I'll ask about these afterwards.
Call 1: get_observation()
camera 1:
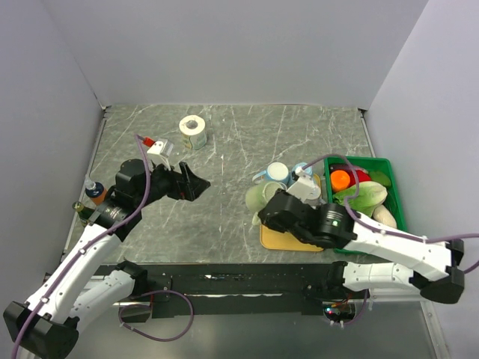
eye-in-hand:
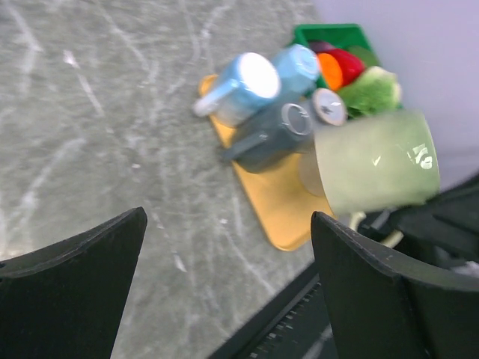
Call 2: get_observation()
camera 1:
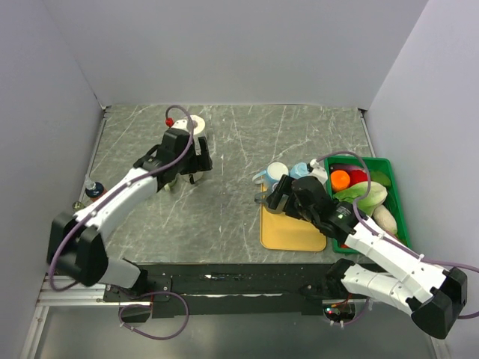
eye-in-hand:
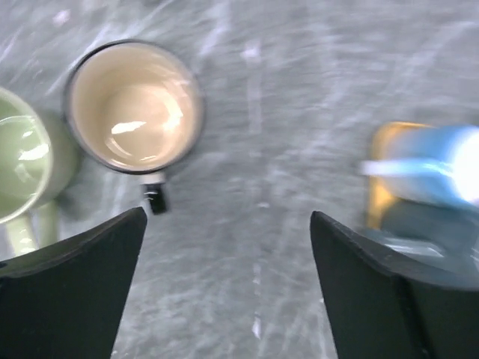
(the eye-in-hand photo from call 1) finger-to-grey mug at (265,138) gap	262 mm.
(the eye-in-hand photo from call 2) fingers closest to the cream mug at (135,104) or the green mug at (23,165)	The cream mug.
